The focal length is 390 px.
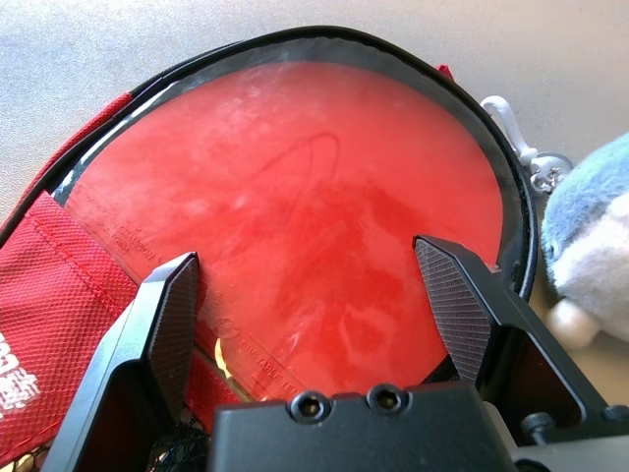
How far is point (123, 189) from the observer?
5.36 inches

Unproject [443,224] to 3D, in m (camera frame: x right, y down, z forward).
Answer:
(0.047, -0.004, 0.136)

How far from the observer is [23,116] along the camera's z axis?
6.70 inches

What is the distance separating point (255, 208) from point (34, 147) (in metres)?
0.106

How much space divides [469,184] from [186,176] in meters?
0.104

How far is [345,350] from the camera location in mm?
116

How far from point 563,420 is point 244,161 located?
0.120 meters

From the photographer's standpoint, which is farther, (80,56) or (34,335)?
(80,56)

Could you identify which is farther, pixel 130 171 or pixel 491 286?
pixel 130 171

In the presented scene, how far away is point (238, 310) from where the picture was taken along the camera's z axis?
0.120m

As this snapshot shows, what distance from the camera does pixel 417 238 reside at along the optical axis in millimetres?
129

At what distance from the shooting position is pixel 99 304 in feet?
0.384

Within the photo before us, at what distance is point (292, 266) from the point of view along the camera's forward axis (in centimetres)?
12.7

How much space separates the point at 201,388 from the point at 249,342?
0.059ft

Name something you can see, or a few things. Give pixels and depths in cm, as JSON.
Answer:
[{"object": "paddle", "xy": [305, 225], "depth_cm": 13.4}]

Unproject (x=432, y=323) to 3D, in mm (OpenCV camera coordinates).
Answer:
(39, 27, 121)

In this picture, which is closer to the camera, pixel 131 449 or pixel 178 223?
pixel 131 449

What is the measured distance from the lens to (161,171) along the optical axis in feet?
0.462
